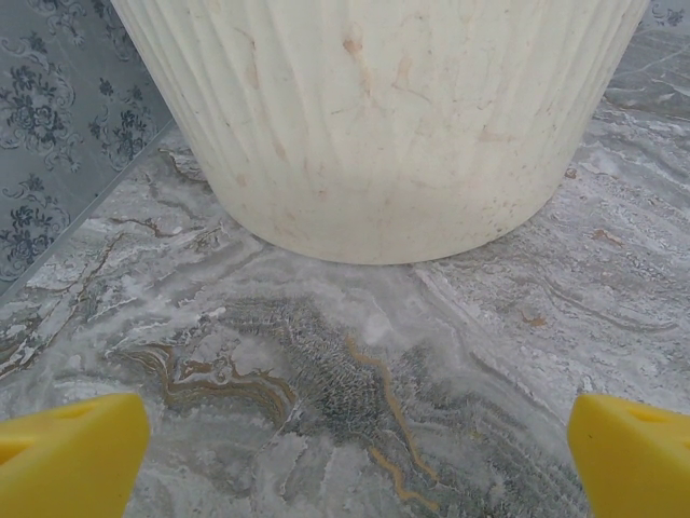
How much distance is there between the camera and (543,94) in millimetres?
139

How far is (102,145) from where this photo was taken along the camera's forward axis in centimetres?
32.4

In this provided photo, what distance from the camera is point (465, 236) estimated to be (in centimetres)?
19.1

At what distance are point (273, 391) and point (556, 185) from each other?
0.17m

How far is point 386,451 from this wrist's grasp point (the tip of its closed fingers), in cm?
6.6

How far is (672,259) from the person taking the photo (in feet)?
0.62

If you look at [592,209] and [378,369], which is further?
[592,209]

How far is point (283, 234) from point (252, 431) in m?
0.09

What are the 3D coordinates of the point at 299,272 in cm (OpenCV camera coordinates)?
(-2.4, 0.6, 20.3)

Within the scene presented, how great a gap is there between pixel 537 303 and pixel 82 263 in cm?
22.4

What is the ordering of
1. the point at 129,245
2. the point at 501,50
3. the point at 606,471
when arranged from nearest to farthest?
the point at 606,471
the point at 501,50
the point at 129,245

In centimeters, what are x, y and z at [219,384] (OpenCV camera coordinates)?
(-5.3, 5.0, 17.0)

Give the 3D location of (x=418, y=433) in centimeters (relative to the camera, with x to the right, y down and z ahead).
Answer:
(2.5, 6.3, 15.2)

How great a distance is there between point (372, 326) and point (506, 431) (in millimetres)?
65

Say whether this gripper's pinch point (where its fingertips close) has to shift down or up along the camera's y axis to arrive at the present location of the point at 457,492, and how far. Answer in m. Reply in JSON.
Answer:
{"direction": "down", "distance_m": 0.042}

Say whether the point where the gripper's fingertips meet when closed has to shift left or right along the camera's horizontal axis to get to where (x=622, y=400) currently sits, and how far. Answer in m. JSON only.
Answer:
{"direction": "right", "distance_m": 0.054}

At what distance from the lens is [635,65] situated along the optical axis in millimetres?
296

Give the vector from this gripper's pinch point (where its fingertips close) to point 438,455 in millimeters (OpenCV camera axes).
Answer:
(29, 33, 54)

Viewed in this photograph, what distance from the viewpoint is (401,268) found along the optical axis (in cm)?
20.0

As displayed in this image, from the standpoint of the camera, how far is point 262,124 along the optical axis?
0.15 m

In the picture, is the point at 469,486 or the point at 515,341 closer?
the point at 469,486

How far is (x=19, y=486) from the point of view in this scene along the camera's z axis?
0.06m

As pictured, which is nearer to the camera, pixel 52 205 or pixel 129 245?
pixel 129 245

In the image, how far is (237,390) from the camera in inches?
6.62

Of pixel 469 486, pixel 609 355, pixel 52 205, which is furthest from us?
pixel 52 205

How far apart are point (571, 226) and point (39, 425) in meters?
0.22

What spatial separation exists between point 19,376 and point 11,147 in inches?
6.32
